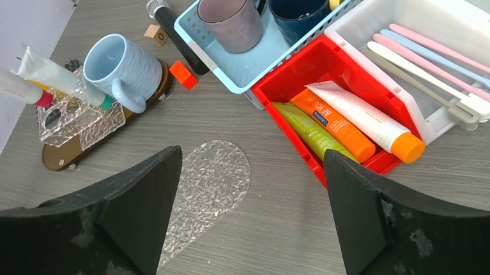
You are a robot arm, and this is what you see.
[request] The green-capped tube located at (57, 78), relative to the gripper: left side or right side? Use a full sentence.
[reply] Compared with the jaws, the green-capped tube located at (57, 78) is off to the left.
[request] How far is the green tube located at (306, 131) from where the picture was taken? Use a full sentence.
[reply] From the viewpoint of this photo, the green tube located at (306, 131) is 13.3 in away.
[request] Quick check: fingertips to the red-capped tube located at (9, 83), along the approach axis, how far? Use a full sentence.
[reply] The forward distance from the fingertips along the gripper's axis to the red-capped tube located at (9, 83) is 8.3 in.
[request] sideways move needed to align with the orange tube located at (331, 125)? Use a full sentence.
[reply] Centering the tool tip on the orange tube located at (331, 125) calls for a sideways translation of 3.8 in to the right.
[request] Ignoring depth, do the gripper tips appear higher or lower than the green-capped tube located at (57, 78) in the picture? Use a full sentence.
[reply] The gripper tips are lower in the picture.
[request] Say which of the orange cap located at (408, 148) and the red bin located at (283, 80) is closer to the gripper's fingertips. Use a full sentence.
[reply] When the orange cap located at (408, 148) and the red bin located at (283, 80) are compared by distance to the fingertips, the closer is the orange cap.
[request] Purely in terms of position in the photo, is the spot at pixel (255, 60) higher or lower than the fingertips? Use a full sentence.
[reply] In the photo, the spot at pixel (255, 60) appears higher than the fingertips.
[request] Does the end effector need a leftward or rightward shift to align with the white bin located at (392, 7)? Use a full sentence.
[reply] Compared with the jaws, the white bin located at (392, 7) is off to the right.
